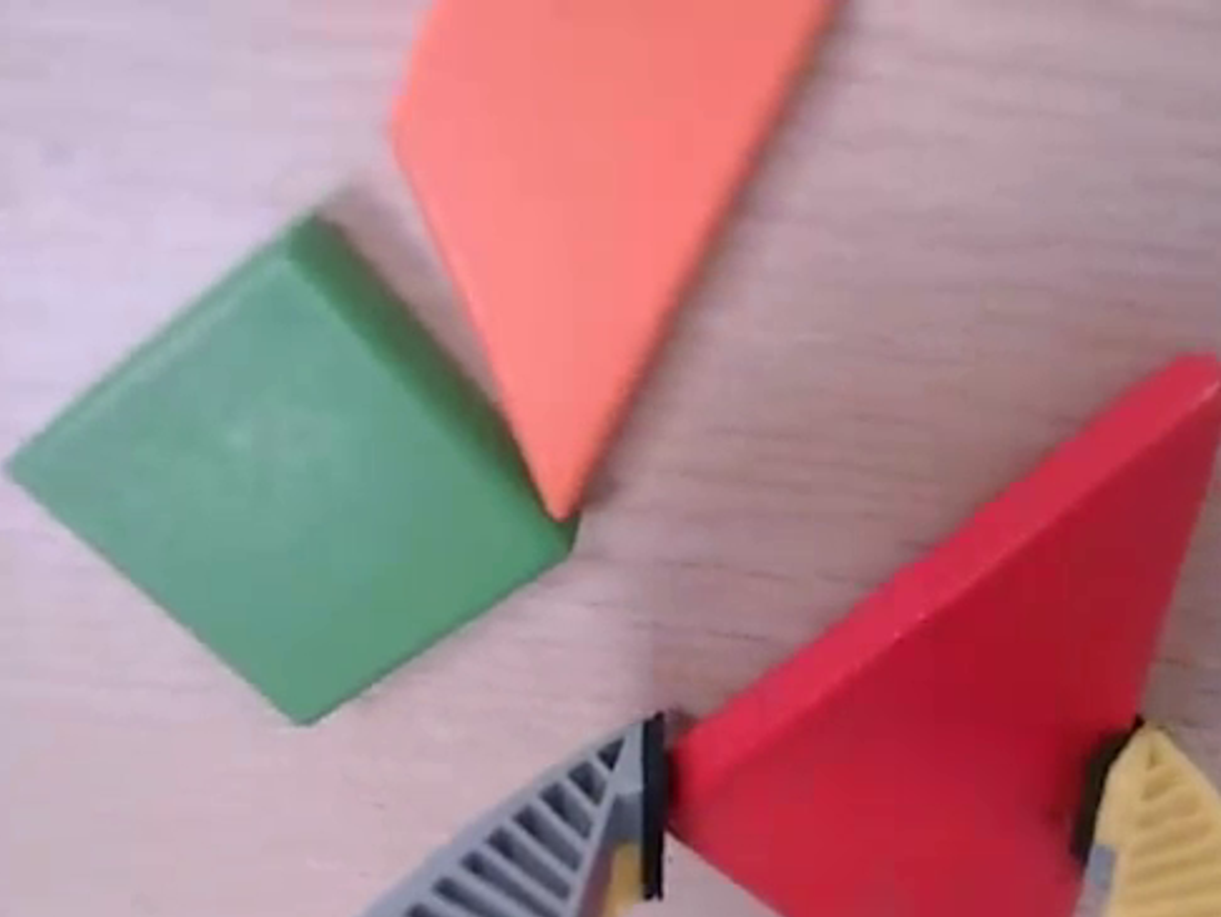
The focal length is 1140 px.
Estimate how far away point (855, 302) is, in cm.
9.5
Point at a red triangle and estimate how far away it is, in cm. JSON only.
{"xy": [950, 752], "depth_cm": 11.8}
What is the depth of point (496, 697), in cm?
11.6
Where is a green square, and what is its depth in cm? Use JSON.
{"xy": [287, 478], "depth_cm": 9.7}
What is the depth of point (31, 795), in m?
0.124
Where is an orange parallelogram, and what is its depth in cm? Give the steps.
Location: (601, 174)
Edges: (394, 103), (702, 263)
Size in pixels = √((702 − 394)² + (263 − 103)²) = 347 px
True size ≈ 2.6 cm
Depth = focal length × true size / size in pixels = 1140 × 2.6 / 347 = 8.5 cm
